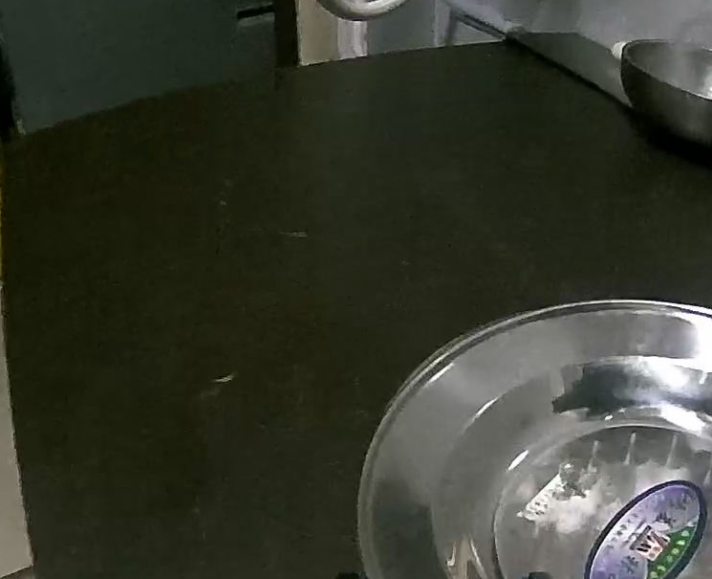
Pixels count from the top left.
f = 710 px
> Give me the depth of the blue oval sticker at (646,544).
About 17.5 cm.
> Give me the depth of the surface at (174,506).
About 21.6 cm.
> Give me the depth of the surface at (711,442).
About 19.3 cm.
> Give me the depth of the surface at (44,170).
About 41.5 cm.
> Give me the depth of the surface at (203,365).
About 26.8 cm.
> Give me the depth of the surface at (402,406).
About 19.9 cm.
